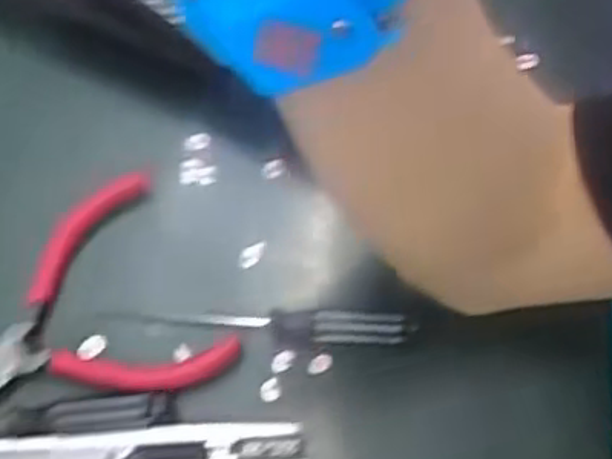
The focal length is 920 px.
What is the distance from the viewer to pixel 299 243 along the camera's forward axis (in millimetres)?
376

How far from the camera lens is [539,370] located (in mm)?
367

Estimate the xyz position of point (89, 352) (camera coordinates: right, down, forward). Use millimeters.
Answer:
(-84, 48, 358)

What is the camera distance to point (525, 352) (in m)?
0.37

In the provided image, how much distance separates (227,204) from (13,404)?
114 mm

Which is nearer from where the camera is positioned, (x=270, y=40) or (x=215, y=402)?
(x=270, y=40)

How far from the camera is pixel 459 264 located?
30.7 centimetres

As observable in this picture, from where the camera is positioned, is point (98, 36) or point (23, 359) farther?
point (98, 36)

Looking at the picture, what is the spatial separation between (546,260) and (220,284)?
0.13 meters

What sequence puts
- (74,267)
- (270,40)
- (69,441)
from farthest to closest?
(74,267) > (69,441) > (270,40)

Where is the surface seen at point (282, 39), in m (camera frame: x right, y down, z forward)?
(-0.005, -0.042, 0.205)

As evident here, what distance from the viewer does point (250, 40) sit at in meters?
0.21

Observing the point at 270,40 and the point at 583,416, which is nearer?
the point at 270,40

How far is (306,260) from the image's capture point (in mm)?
371

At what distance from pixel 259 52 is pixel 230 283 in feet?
0.56

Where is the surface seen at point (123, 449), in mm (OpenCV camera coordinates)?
(-67, 80, 337)

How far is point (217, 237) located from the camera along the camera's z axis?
378 millimetres

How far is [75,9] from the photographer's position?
0.40 m

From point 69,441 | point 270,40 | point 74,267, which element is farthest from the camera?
point 74,267

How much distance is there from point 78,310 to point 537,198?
185mm

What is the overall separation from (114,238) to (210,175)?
0.157 ft

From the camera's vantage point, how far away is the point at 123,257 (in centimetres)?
37.4

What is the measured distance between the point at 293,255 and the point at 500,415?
105 millimetres
